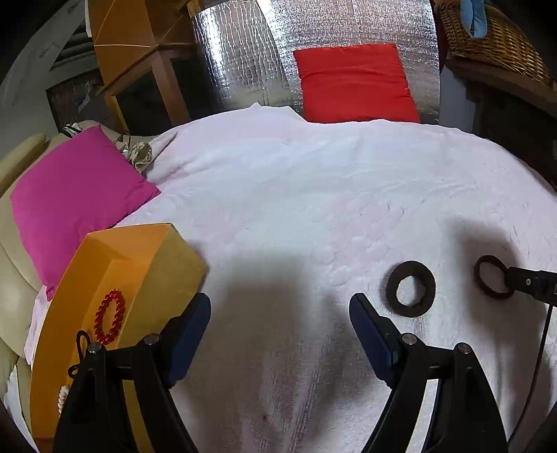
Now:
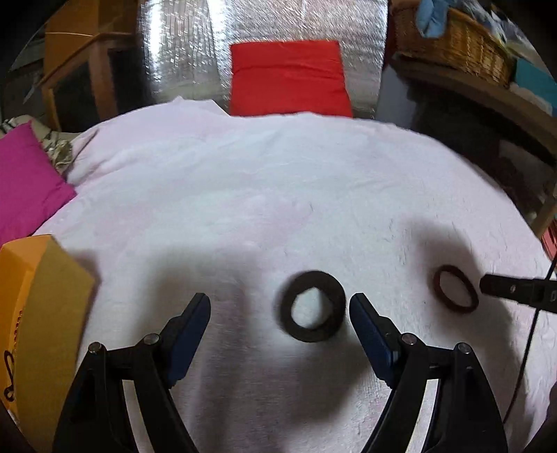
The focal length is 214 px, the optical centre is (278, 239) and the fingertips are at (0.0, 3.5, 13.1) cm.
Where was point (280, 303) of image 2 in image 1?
[385, 287]
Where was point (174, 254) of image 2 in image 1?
[286, 246]
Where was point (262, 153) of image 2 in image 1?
[351, 158]
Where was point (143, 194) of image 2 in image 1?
[242, 193]
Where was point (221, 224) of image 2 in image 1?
[326, 222]
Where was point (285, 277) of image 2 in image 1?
[388, 265]
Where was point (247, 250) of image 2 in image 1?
[353, 243]
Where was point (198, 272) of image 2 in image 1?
[310, 262]
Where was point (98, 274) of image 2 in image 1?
[206, 262]
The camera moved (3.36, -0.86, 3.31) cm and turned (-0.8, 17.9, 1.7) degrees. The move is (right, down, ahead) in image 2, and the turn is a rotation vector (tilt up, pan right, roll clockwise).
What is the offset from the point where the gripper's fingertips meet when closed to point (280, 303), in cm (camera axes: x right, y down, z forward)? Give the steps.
In image 1: (385, 287)
Lens distortion: too large to triangulate
Estimated depth ≈ 13.7 cm
Right of the camera ≈ 0.2 cm
Down from the camera ≈ 4.3 cm
From the fingertips = (right, down, depth) - fingertips = (0.2, 4.3, 13.7) - (0.0, 3.5, 13.1) = (0.2, 0.8, 0.6) cm
Would the fingertips close on that exact spot? yes
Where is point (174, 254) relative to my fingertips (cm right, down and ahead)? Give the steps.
In image 1: (286, 246)
Lens distortion: too large to triangulate
Estimated depth ≈ 16.9 cm
Right of the camera ≈ -8.9 cm
Down from the camera ≈ 1.3 cm
From the fingertips = (right, down, depth) - fingertips = (-8.9, 1.3, 16.9) - (0.0, 3.5, 13.1) = (-8.9, -2.2, 3.8) cm
Would the fingertips close on that exact spot? no
